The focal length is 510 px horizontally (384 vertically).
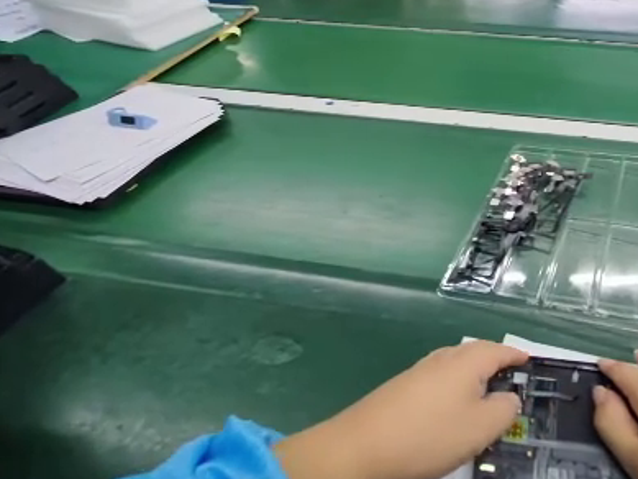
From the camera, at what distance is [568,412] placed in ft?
1.040

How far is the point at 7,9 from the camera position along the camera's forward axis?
1.121 metres

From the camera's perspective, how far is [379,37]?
1799mm

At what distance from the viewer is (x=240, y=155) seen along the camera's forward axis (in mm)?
693

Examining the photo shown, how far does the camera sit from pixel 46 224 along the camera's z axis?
0.658 m

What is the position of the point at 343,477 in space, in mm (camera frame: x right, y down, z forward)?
(15, 128, 253)

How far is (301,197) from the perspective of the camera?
619 millimetres

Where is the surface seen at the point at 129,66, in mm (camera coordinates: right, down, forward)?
(-290, -363, 879)

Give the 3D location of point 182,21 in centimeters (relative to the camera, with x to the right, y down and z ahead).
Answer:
(-23.2, -49.2, 90.2)

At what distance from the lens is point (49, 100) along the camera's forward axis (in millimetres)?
789

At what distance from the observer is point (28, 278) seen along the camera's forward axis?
536mm

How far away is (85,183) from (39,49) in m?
0.508

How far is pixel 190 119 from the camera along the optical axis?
0.697m
